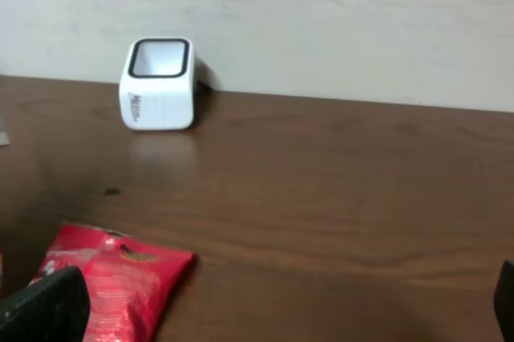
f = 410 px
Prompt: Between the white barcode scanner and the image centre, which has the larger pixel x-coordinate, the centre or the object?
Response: the centre

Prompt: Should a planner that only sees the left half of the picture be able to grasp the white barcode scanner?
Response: yes

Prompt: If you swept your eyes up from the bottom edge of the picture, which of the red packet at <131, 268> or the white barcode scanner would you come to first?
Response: the red packet

